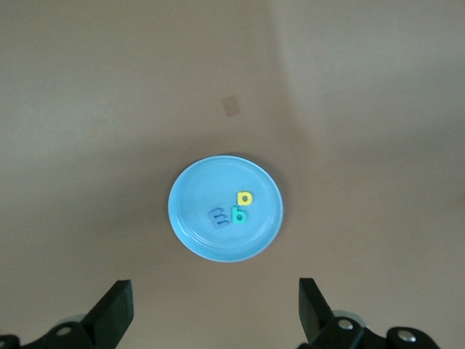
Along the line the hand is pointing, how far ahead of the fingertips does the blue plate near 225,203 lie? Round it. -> approx. 34 centimeters
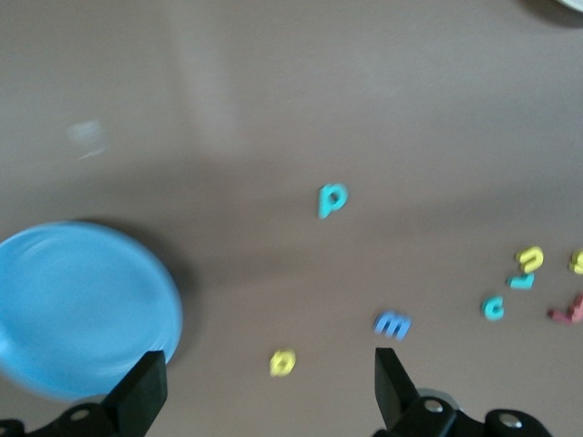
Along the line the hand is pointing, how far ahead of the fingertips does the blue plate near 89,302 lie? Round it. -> approx. 21 centimeters
